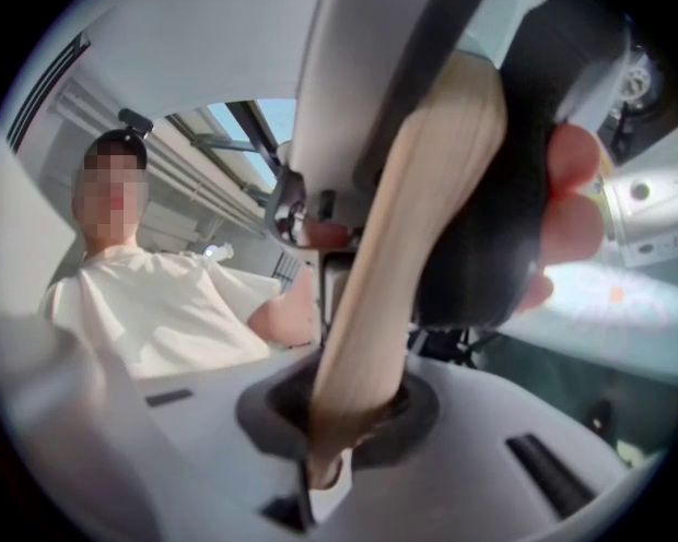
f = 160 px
Quick sanity check: the point at (234, 208) more than 9.8 feet out from the camera? Return a boolean.
Answer:
true
Camera-to-point at (207, 227) range? Round it. Spell it out.
Answer:
thirteen feet
Would the point at (271, 134) be farther from the viewpoint than the point at (213, 154)? Return a boolean.
Answer:
false
Let me know the depth of the point at (218, 189). Round it. Spell it out.
Answer:
ten feet
Estimate how far the point at (271, 134) lies from the point at (218, 189) in the physical scene. Round it. Spell it out.
Answer:
nine feet
